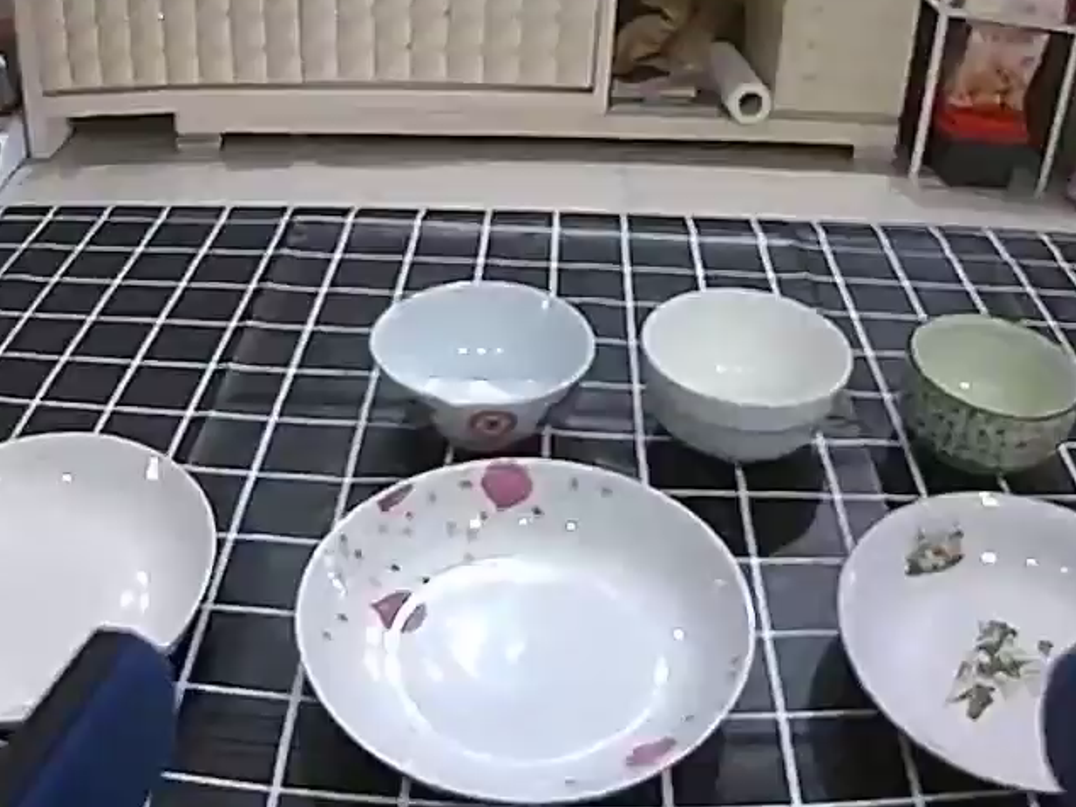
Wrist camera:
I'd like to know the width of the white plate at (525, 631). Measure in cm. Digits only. 18.5
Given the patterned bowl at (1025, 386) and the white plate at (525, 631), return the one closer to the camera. white plate
